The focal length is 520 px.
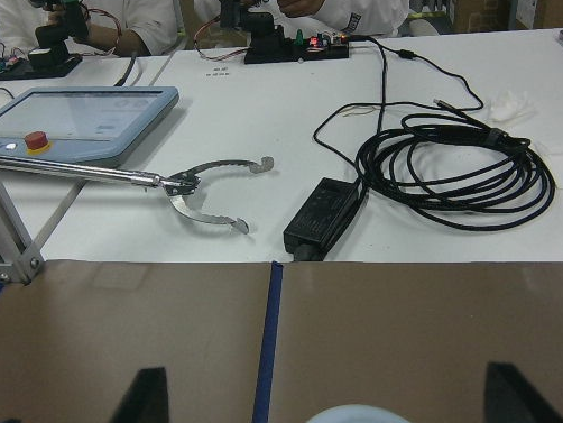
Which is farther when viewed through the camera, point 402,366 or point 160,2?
point 160,2

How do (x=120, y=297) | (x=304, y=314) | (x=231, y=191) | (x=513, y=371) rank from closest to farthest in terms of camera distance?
(x=513, y=371) → (x=304, y=314) → (x=120, y=297) → (x=231, y=191)

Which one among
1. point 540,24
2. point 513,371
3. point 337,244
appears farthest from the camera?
point 540,24

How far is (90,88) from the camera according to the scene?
88.3cm

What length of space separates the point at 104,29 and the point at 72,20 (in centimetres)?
14.7

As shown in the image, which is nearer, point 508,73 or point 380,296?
point 380,296

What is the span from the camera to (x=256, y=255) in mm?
572

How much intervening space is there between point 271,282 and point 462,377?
0.161 m

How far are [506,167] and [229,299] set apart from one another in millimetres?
400

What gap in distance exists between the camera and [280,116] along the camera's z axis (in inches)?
31.84

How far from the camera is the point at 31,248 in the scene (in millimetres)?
459

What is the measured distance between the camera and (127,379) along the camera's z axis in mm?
375

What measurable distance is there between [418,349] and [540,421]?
261 mm

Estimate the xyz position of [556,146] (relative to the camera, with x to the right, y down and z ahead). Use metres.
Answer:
(0.355, -0.084, 0.667)

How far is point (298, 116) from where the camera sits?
803 mm

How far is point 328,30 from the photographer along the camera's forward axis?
1.303 m

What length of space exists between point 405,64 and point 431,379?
2.231 feet

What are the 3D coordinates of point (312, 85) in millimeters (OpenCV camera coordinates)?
(53, -214, 882)

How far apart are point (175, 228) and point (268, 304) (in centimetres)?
24.4

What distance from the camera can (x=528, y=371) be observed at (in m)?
0.347

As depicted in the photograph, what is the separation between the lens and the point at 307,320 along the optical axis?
39.9 centimetres

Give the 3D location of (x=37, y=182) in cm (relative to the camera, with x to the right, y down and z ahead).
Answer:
(-34.1, -4.1, 73.0)

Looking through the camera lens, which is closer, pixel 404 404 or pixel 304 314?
pixel 404 404
